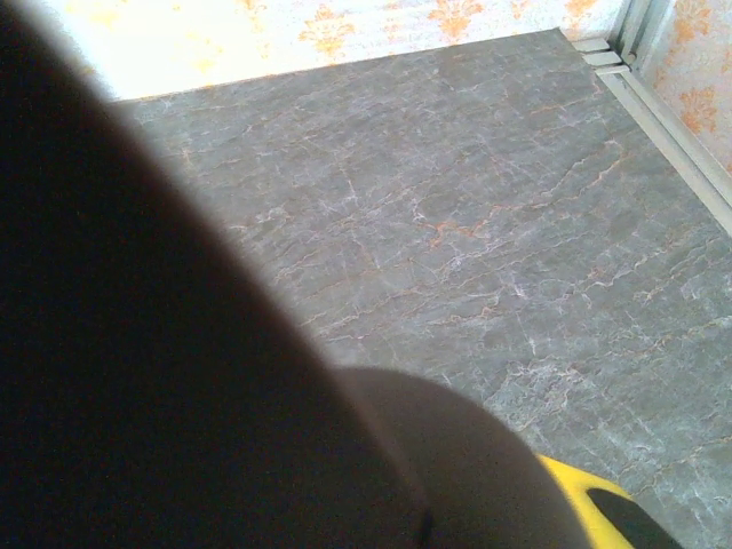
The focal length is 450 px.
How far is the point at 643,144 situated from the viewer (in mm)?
394

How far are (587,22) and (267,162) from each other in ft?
1.327

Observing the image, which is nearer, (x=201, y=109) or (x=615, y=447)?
(x=615, y=447)

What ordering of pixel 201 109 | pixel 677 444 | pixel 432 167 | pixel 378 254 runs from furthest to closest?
pixel 201 109
pixel 432 167
pixel 378 254
pixel 677 444

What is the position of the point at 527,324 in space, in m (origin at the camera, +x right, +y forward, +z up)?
(0.107, 0.305, -0.037)

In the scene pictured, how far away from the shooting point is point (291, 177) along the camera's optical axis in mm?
407

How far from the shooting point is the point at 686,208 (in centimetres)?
34.9

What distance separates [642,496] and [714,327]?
0.127m

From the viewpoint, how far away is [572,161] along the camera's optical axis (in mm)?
389

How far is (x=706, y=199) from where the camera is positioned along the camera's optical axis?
0.360 meters

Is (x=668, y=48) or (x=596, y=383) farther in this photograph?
(x=668, y=48)

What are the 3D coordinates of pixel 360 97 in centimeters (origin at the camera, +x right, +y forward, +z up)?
(-1.0, 46.7, 18.1)

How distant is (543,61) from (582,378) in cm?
35.8

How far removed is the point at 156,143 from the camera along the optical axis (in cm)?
45.4

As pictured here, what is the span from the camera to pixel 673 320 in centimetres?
29.7

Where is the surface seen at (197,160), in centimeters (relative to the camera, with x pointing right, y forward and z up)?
(-16.8, 43.2, 10.7)

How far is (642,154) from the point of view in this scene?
0.387 meters

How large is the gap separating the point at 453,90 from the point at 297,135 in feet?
0.550

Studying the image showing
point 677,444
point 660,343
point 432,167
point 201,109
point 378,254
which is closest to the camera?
point 677,444

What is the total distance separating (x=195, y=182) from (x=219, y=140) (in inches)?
2.38

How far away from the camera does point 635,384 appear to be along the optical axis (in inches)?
10.83

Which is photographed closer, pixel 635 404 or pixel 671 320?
pixel 635 404

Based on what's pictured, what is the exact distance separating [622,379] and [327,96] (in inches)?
14.93
